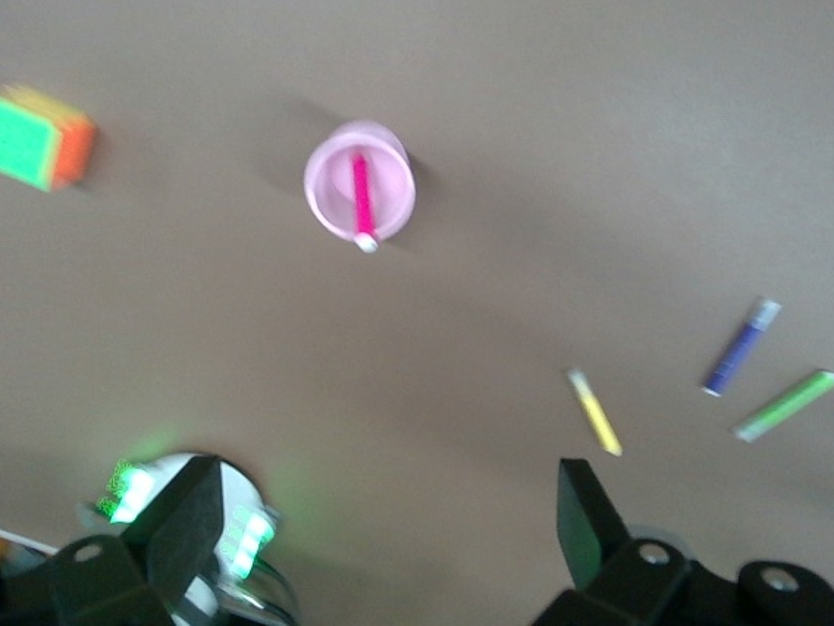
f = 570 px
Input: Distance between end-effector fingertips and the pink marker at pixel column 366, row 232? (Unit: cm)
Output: Around 34 cm.
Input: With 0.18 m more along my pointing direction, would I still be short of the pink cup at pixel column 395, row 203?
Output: Yes.
